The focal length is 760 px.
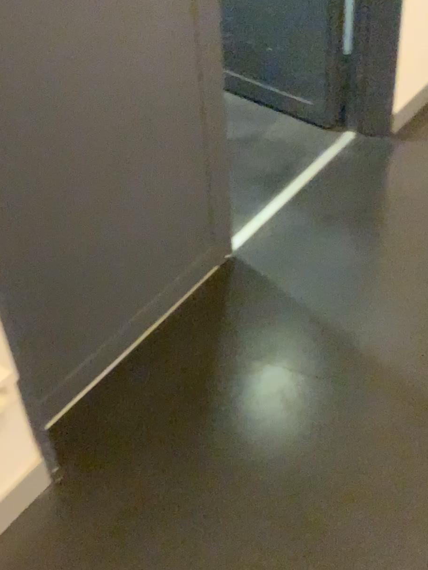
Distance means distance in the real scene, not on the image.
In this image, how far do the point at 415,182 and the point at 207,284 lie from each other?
0.84 m

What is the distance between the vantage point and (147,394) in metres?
1.81

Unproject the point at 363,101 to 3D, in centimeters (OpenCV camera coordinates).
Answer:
(52, -64, 269)

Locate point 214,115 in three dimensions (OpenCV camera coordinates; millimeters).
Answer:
(1, -429, 1941)

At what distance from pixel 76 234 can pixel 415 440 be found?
86 centimetres

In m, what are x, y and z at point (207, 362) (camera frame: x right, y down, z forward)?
(-0.02, 0.19, 1.88)

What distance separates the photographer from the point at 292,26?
2739 millimetres

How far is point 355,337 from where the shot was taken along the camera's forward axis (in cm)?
191

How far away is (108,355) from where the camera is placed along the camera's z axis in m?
1.88

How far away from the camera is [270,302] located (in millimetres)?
2041

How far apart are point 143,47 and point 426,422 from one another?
1.03 metres

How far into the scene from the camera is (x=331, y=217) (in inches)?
93.1

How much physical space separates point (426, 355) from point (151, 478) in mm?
740

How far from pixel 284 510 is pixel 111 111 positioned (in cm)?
91

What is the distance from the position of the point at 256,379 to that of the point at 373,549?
0.52 metres

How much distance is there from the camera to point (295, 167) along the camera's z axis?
2614 millimetres

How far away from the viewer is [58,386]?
67.4 inches

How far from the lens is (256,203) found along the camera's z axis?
7.99 feet
